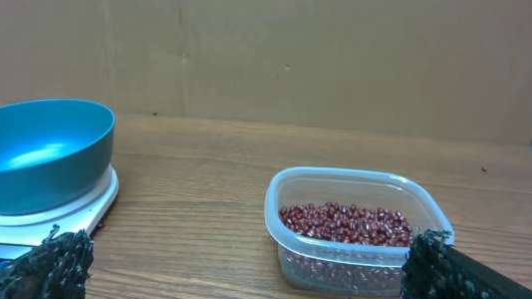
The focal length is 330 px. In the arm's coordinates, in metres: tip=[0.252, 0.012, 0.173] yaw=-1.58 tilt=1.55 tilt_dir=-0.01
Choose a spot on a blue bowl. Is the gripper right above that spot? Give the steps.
Blue bowl: pixel (24, 154)
Where the gripper would land: below the image
Offset right in the image: about -0.271 m
Offset up in the image: about 0.271 m
Image right, in the arm's axes = (cos(yaw), sin(yaw)) = (cos(-1.58), sin(-1.58)) = (-0.009, -1.000)
Image up, in the arm's axes = (-sin(yaw), cos(yaw)) = (1.000, -0.009)
Move = offset right * image right + offset up * image up = -0.271 * (-0.009, -1.000) + 0.271 * (1.000, -0.009) = (0.273, 0.269) m
New position = tip + move = (0.252, 0.012) + (0.273, 0.269) = (0.525, 0.281) m
Length of the move = sqrt(0.273^2 + 0.269^2) = 0.383 m
Lined up (within 0.02 m)? 0.383 >= 0.02, so no
